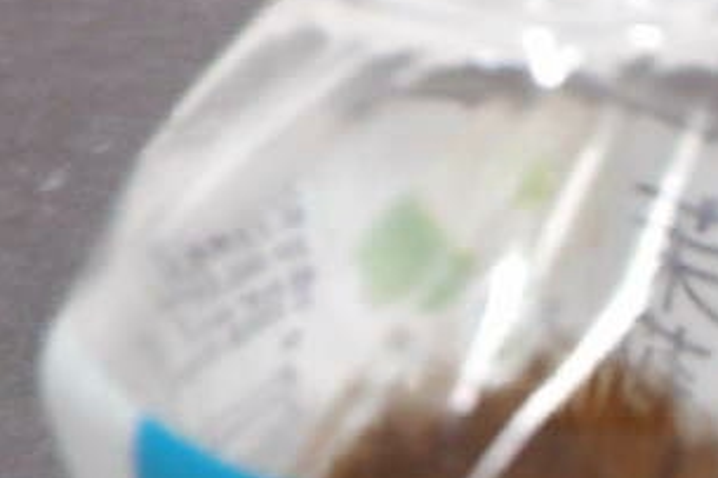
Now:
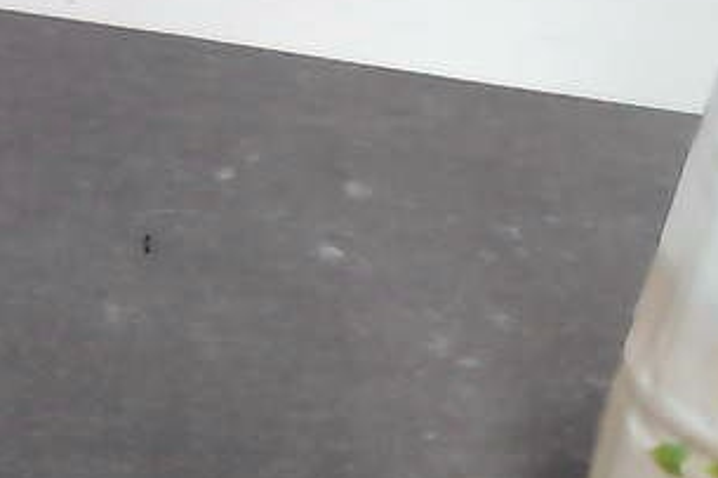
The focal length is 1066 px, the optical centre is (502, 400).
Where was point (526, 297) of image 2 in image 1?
hidden
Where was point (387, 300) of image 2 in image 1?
hidden
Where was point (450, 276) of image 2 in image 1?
hidden
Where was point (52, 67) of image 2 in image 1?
out of view
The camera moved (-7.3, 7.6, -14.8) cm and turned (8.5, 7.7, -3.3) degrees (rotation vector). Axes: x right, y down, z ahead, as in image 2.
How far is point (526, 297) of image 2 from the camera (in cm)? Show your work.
In image 1: hidden, so can't triangulate
Depth by eye ≈ 47.6 cm
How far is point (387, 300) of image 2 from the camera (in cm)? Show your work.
In image 1: hidden, so can't triangulate
Depth by eye ≈ 44.7 cm
